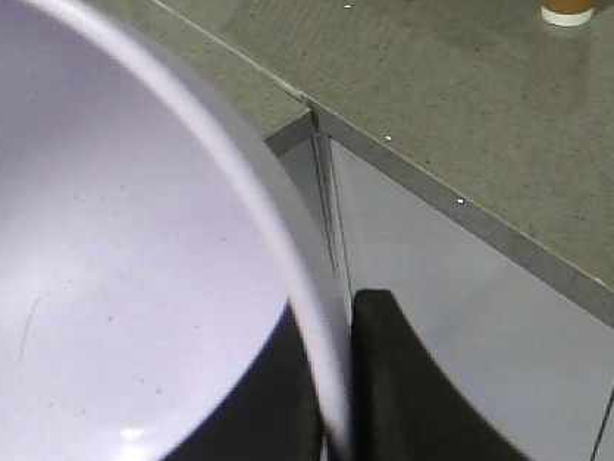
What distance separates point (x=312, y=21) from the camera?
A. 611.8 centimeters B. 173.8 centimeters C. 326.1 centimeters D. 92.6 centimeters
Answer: D
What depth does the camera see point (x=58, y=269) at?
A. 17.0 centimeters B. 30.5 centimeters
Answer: A
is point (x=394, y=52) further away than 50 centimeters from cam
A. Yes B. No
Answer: A
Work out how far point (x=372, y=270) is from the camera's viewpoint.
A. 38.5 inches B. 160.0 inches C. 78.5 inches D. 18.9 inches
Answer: A
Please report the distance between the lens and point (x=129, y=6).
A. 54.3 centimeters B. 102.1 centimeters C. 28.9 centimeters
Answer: B
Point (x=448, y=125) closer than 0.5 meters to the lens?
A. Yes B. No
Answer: B
